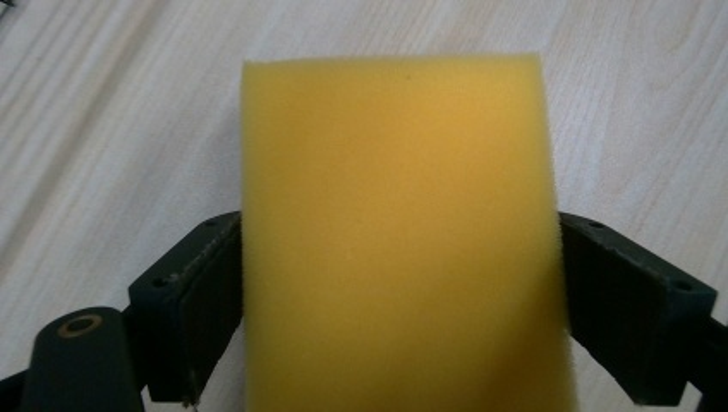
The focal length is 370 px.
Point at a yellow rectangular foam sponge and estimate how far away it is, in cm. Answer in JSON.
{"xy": [406, 308], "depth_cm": 7.4}
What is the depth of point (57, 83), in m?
0.110
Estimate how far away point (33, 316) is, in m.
0.104
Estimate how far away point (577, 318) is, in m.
0.082
